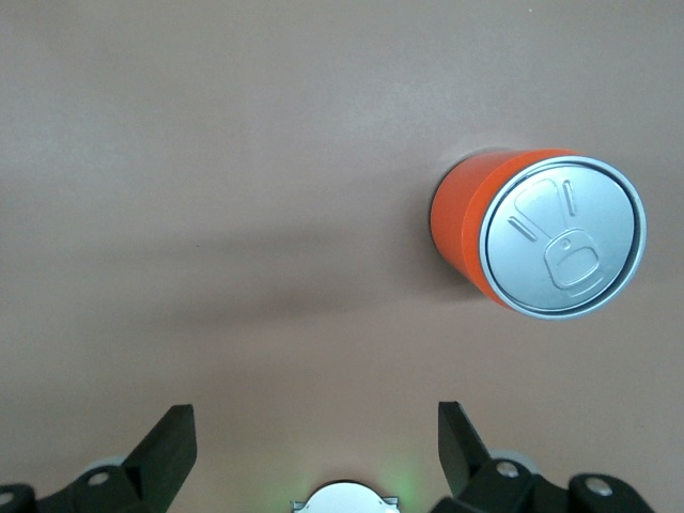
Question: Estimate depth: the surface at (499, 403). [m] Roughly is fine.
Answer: Maybe 0.67 metres.

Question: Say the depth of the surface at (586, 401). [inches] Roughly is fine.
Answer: The surface at (586, 401) sits about 26 inches away.

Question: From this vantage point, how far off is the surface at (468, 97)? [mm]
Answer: It's roughly 566 millimetres from the lens.

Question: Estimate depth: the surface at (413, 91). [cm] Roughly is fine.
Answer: It's roughly 57 centimetres from the lens.

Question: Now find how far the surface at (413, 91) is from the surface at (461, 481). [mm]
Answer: 534 millimetres

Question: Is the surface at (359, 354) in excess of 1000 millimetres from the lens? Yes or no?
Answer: no

